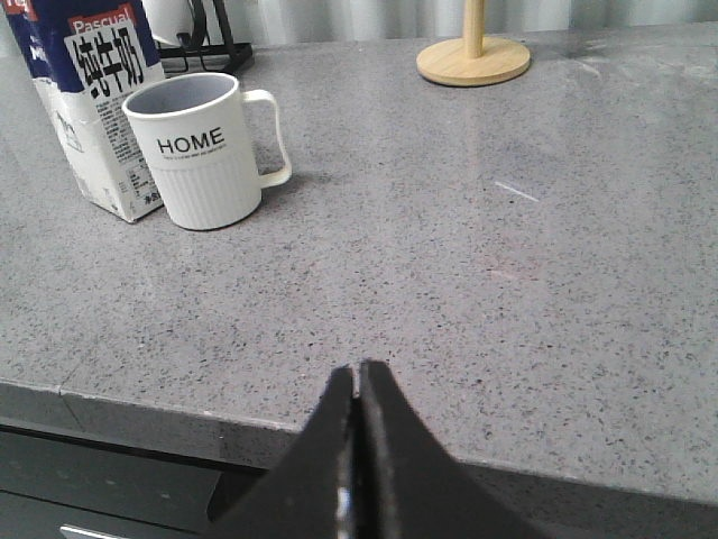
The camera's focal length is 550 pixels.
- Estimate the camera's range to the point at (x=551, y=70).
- 61.1 centimeters
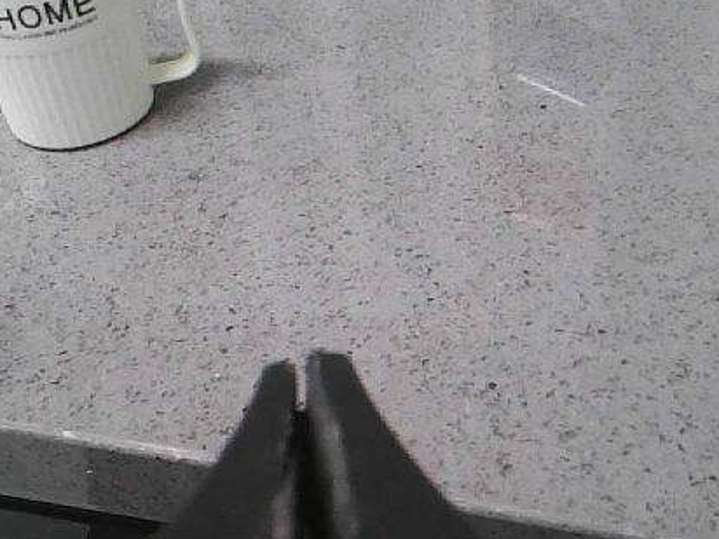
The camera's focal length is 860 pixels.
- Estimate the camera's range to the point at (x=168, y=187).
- 38.6 centimeters
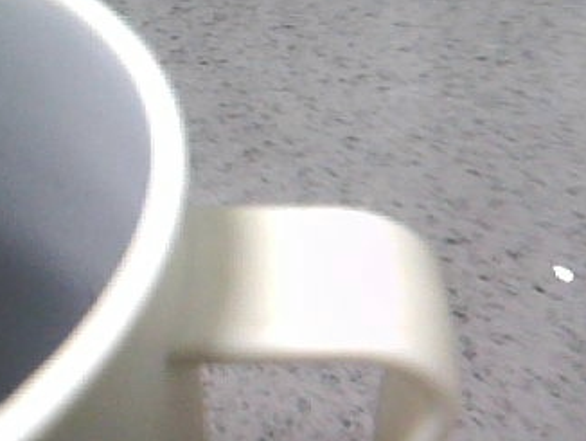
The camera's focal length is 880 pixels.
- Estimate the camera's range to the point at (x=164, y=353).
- 7.9 centimeters
